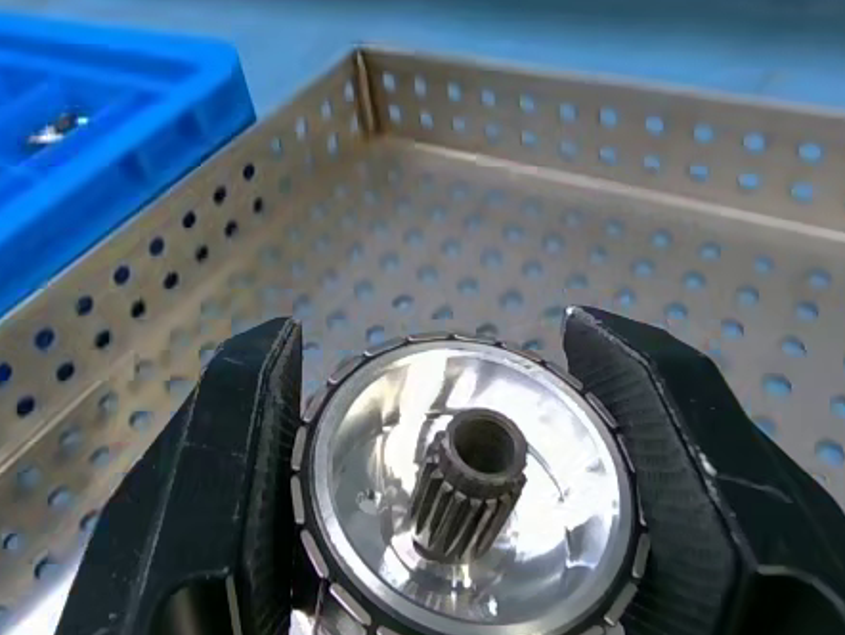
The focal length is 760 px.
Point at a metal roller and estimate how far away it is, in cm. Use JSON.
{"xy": [471, 488], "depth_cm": 6.8}
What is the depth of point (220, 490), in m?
0.064
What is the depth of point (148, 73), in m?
0.295
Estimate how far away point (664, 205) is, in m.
0.242
